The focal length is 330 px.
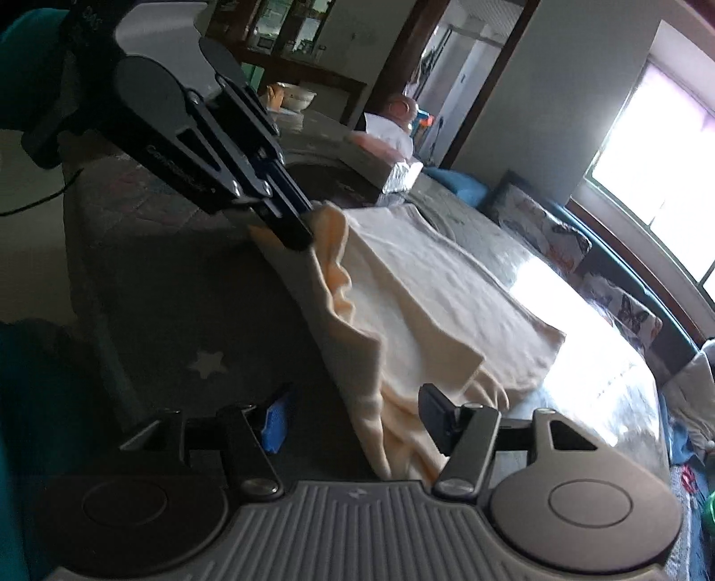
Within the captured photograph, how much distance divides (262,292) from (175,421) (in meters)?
0.163

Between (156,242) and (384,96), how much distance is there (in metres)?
2.571

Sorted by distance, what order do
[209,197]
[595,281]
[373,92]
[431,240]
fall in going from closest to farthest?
[209,197]
[431,240]
[595,281]
[373,92]

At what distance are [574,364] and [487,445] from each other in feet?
1.206

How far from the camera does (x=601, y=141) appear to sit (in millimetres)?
1414

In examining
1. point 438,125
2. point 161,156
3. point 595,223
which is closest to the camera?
point 161,156

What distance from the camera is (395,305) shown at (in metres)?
0.256

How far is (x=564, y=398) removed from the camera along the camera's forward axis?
0.283 meters

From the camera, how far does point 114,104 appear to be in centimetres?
8.2

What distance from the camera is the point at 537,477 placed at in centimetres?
5.4

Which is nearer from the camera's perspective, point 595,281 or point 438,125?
point 595,281

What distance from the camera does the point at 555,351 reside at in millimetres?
321

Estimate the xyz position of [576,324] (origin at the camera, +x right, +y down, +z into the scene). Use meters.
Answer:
(0.349, 0.023, 0.449)

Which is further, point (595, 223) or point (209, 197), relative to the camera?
point (595, 223)

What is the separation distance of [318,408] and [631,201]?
2.909m

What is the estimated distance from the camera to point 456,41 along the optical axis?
300.4 centimetres

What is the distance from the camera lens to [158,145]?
104 millimetres

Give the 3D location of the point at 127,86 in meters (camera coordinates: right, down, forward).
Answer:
(-0.090, -0.087, 0.083)

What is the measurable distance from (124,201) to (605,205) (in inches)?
108.22

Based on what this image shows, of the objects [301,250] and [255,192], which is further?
[301,250]

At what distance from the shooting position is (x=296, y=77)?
2149 millimetres

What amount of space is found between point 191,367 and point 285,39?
354.7 cm

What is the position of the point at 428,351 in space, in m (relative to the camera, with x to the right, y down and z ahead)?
(0.049, 0.029, 0.229)
